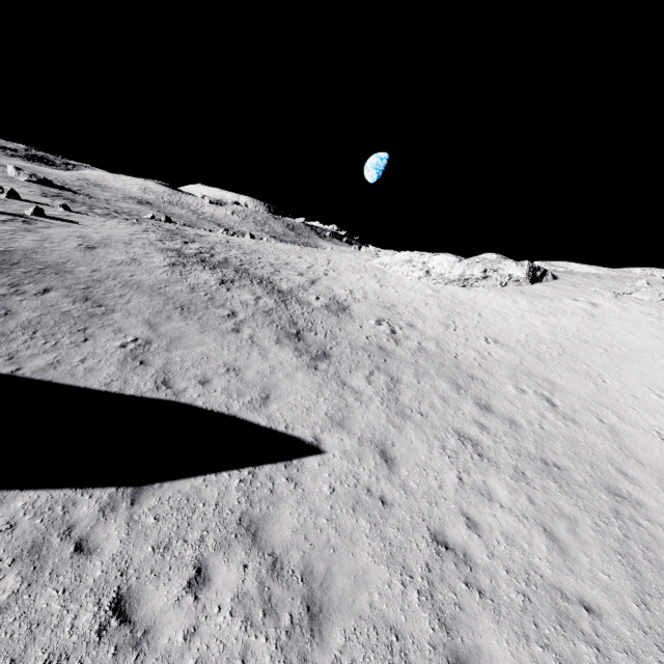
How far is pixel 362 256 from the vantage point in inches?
1586

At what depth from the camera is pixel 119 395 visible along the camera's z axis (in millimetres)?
8922

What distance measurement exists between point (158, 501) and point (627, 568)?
10.0 metres

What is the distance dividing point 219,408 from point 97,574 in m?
4.58

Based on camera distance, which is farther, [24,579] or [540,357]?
[540,357]

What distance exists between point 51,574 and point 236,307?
40.8 feet

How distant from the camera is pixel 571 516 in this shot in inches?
327

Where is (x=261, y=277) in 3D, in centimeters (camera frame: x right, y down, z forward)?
(-486, -378, 2305)

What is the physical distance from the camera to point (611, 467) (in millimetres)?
10102

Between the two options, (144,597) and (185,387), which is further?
(185,387)

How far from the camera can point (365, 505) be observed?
7531 millimetres

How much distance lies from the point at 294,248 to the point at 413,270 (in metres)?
19.9

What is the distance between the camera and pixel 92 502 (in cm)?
621

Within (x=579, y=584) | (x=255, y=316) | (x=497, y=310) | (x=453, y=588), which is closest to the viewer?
(x=453, y=588)

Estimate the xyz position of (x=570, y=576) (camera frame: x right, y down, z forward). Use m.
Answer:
(4.92, 5.05, 6.86)

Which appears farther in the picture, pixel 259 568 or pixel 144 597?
pixel 259 568

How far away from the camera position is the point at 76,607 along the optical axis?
479 cm

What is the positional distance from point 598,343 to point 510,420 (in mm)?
10270

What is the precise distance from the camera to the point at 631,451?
426 inches

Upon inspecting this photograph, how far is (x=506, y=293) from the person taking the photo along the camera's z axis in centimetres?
2572

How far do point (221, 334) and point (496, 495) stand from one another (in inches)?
425

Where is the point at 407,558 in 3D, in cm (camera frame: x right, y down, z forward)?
(149, 449, 658)

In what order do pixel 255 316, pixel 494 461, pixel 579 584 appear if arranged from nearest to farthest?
1. pixel 579 584
2. pixel 494 461
3. pixel 255 316
